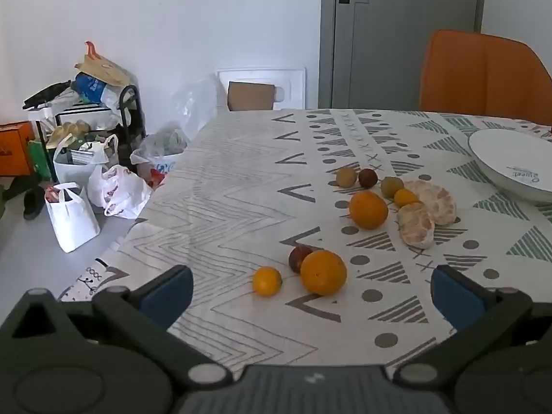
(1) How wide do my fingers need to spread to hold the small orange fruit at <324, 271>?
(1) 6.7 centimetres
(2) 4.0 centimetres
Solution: 2
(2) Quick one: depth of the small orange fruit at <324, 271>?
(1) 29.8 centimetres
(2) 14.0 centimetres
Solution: 1
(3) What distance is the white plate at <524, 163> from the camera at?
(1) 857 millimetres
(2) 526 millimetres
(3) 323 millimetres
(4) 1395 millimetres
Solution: 2
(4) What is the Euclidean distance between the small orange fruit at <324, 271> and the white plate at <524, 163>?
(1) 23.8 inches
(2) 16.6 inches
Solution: 2
